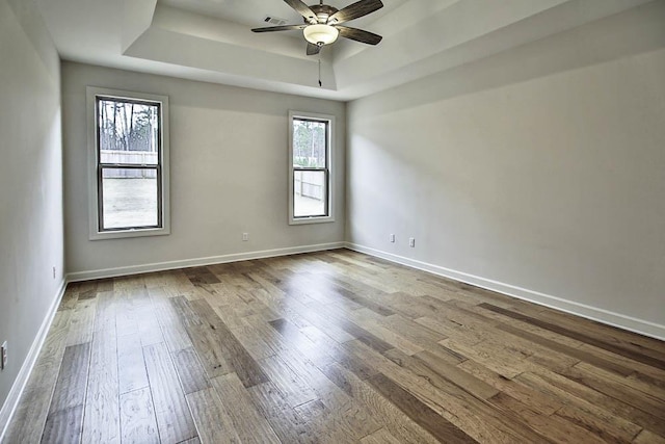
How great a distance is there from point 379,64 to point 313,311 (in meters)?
3.15

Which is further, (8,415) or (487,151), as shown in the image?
(487,151)

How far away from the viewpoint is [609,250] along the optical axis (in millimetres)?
3246

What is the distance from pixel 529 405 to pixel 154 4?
4169 millimetres

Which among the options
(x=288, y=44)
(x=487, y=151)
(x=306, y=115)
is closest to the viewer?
(x=487, y=151)

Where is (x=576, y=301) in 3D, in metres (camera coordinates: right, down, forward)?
(2.28, 0.74, 3.48)

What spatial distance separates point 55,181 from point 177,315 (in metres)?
1.90

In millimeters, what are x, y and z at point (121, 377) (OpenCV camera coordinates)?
(-1335, 984, 2348)

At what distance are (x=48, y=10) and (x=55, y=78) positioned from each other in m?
1.03

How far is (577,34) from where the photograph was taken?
3.34 metres

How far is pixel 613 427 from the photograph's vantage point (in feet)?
6.21

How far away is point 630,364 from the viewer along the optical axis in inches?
101

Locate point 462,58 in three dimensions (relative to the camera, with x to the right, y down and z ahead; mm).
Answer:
(1450, -1814, 4133)

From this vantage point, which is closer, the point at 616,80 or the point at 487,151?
the point at 616,80

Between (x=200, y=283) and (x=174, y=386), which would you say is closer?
(x=174, y=386)

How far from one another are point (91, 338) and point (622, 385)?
3732mm

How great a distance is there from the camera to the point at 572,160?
11.3 ft

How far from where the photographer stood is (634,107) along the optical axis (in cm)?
304

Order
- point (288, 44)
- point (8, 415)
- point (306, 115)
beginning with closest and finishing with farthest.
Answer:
point (8, 415)
point (288, 44)
point (306, 115)

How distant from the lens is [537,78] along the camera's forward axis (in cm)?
366

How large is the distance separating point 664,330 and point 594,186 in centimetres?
126

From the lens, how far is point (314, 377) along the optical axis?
236 centimetres

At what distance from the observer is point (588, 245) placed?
3.38 meters
